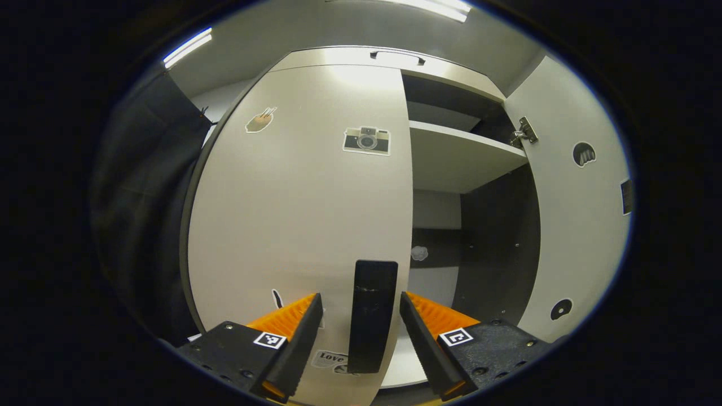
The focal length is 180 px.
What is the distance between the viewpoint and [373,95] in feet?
0.67

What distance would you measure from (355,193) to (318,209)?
0.04m

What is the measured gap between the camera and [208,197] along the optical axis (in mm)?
162

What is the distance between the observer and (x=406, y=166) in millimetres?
175

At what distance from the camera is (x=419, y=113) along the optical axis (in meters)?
0.34

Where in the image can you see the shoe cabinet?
[395,65]

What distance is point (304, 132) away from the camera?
7.28 inches

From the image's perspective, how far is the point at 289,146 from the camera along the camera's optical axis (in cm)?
17.9

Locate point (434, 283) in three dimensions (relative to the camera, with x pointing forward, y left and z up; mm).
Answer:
(450, -224, -263)

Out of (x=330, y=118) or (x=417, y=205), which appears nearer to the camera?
(x=330, y=118)

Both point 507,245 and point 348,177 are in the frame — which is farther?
point 507,245

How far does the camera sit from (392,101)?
0.660 feet

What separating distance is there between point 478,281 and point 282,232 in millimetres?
448

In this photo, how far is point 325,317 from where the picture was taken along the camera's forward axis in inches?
5.46

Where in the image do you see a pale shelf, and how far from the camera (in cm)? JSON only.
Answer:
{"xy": [457, 160], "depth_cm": 26.4}

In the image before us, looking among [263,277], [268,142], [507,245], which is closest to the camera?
[263,277]

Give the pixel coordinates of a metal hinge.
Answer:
[524, 131]

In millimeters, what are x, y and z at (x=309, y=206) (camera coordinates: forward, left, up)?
(163, 44, -1)

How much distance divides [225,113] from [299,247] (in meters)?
0.27

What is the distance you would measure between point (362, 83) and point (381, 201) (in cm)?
21.0
